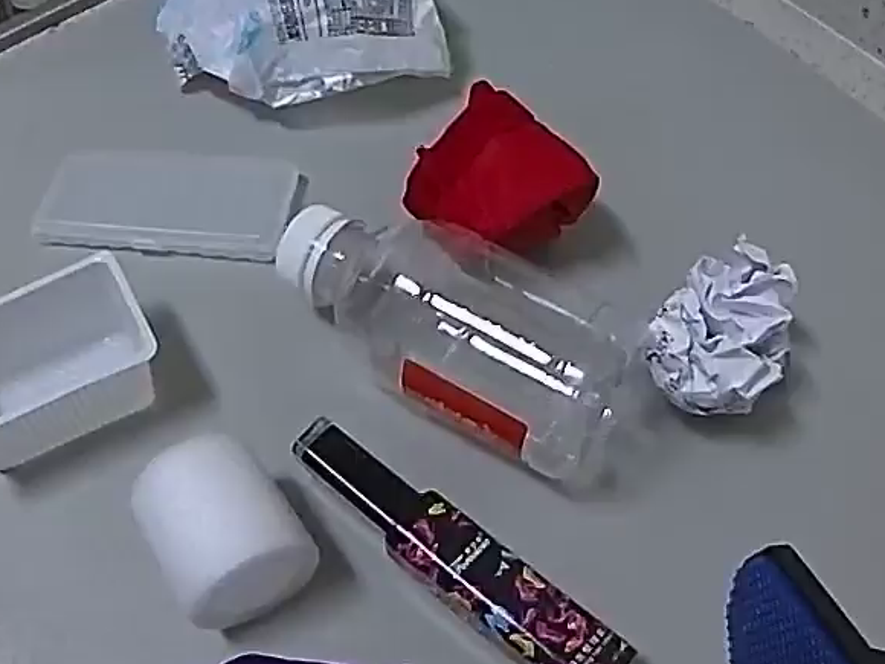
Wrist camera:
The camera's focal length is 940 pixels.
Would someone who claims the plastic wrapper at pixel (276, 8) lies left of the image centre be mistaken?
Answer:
No
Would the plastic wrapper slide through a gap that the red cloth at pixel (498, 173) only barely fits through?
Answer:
No
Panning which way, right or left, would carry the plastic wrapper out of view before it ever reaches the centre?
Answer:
Right
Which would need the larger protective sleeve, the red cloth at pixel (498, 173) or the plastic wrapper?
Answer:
The plastic wrapper
